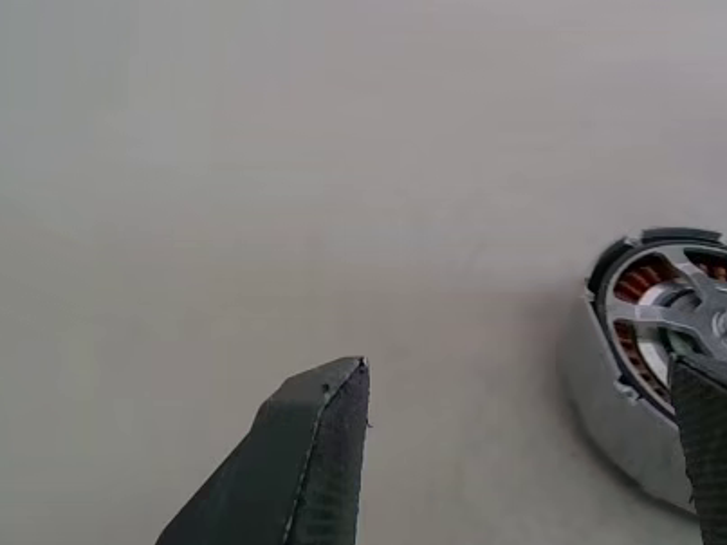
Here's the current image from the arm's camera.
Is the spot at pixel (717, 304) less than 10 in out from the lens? yes
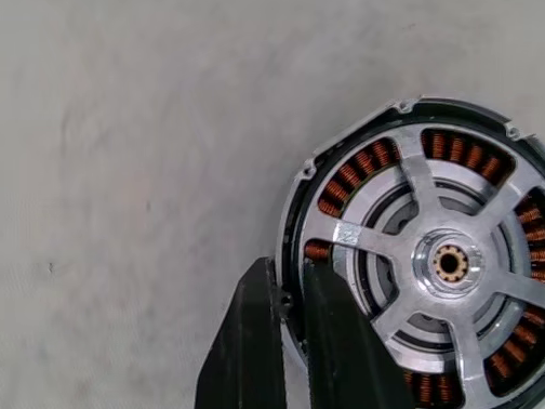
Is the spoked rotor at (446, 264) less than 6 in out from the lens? yes
